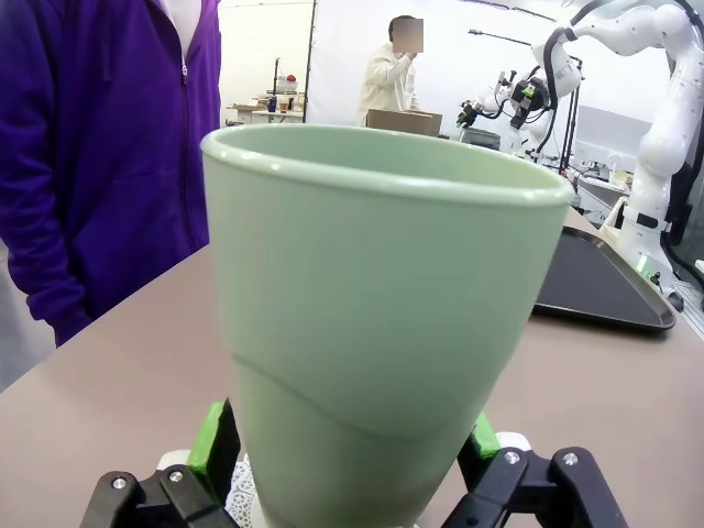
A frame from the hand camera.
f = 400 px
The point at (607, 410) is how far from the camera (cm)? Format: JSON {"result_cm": 22.8}
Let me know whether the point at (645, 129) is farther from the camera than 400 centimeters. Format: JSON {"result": false}
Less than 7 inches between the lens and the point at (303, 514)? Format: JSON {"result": true}
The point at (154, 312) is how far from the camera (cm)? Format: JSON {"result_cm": 29.3}
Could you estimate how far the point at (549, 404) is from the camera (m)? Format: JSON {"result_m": 0.236}
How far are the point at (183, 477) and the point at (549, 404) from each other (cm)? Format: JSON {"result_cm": 23.5}
